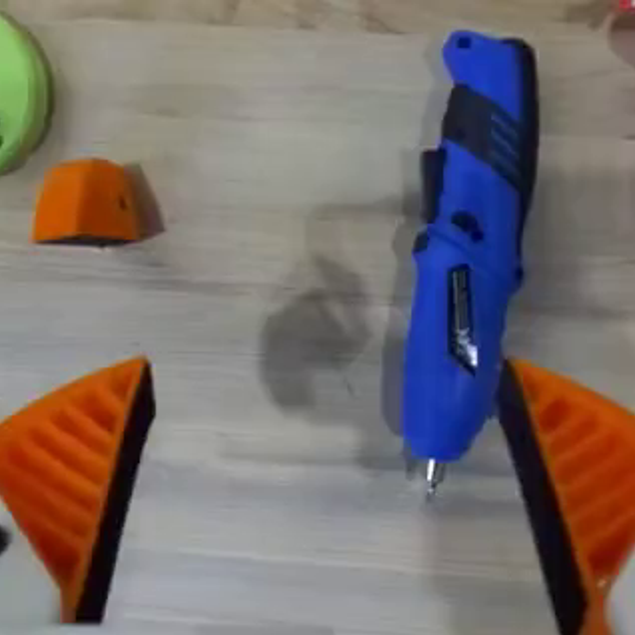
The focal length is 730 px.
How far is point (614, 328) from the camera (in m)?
0.380
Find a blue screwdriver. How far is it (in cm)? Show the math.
Position in the image: (482, 162)
Opposite edges: (417, 260), (522, 270)
Apparent size = √((522 − 417)² + (270 − 260)²) = 105 px
Actual size ≈ 5.0 cm
Depth = focal length × actual size / apparent size = 730 × 5.0 / 105 = 34.8 cm
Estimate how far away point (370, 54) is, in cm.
36.8
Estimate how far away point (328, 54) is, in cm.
36.9
